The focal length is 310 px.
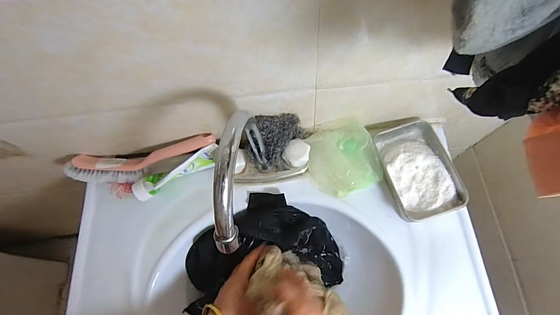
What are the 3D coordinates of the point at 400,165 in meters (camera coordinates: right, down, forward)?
(0.193, 0.012, 0.477)

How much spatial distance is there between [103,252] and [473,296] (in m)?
0.56

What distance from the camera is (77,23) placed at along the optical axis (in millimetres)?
260

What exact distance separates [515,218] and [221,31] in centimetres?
63.0

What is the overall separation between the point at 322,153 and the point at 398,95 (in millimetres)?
149

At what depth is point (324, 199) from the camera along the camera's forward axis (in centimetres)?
50.1

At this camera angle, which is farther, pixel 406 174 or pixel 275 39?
pixel 406 174

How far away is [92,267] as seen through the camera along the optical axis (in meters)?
0.49

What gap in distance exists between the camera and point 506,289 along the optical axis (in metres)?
0.60

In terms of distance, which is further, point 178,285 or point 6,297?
point 6,297

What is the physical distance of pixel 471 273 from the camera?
1.410 feet

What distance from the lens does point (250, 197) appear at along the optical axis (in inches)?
19.62

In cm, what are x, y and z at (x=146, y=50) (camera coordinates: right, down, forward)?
(-12.6, -10.2, 29.8)

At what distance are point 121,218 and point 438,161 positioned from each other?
51.1 cm

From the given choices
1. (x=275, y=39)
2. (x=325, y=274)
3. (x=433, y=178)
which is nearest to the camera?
(x=275, y=39)

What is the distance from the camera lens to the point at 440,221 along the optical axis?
453 millimetres

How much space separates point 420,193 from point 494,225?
298mm

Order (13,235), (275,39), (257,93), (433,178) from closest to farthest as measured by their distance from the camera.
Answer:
(275,39), (257,93), (433,178), (13,235)

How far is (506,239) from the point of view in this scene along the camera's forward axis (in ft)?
1.95

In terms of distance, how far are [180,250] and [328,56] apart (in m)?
0.37

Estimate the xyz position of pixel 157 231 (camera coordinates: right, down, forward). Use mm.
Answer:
(-189, 116, 493)

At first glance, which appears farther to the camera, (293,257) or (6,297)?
(6,297)

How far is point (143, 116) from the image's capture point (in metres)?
0.43
